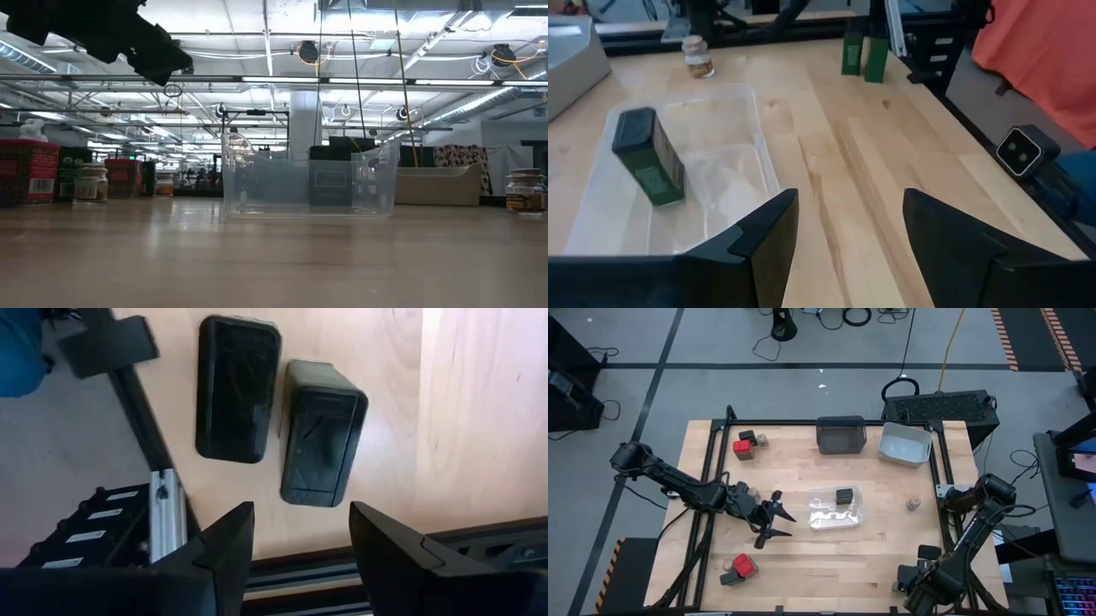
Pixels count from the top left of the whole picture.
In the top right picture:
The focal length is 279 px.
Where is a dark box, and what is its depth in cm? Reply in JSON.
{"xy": [649, 156], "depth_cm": 23.8}
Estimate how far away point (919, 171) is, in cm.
32.9
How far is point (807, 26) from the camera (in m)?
0.617
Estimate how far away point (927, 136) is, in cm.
37.5
